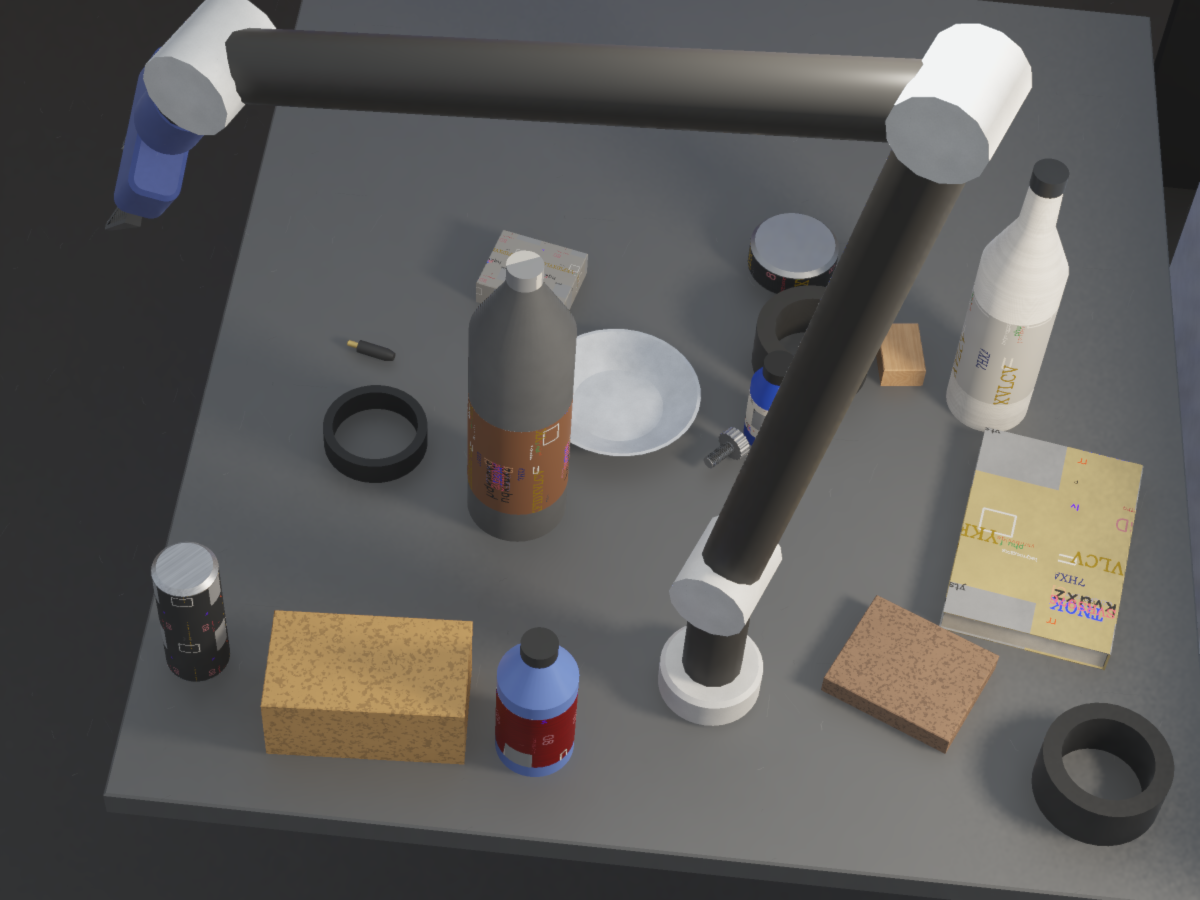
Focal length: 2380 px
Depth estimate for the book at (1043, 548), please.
The estimated depth of the book at (1043, 548) from the camera is 2.07 m.
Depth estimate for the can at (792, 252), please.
The estimated depth of the can at (792, 252) from the camera is 2.26 m.
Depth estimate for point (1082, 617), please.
The estimated depth of point (1082, 617) from the camera is 2.03 m.
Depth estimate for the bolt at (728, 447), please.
The estimated depth of the bolt at (728, 447) from the camera is 2.13 m.
